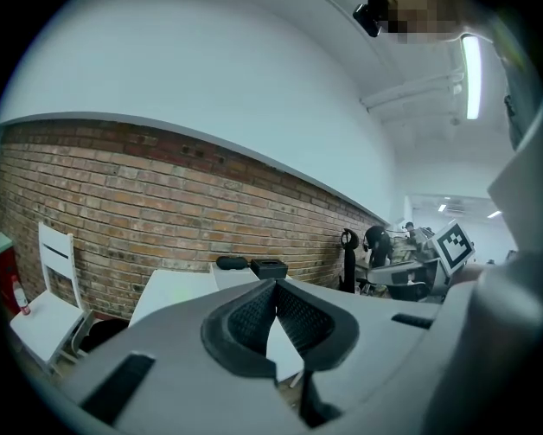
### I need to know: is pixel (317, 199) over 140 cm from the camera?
no

